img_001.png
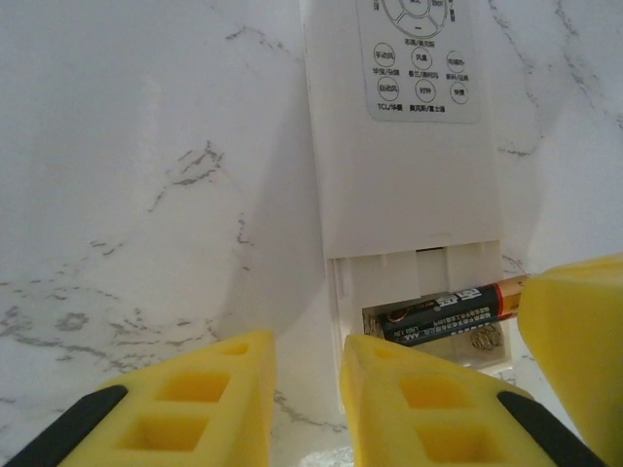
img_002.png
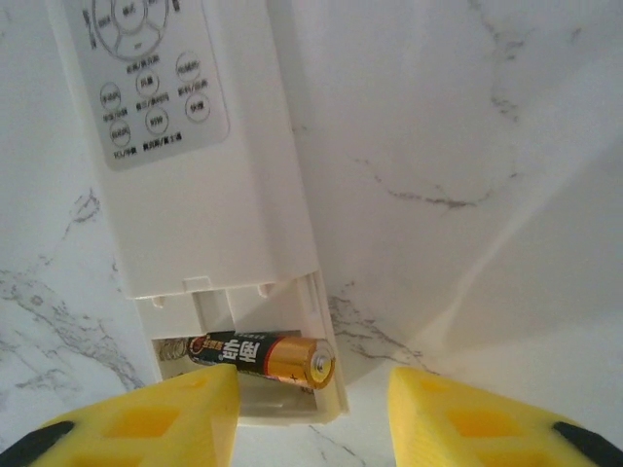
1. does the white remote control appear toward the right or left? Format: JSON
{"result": "left"}
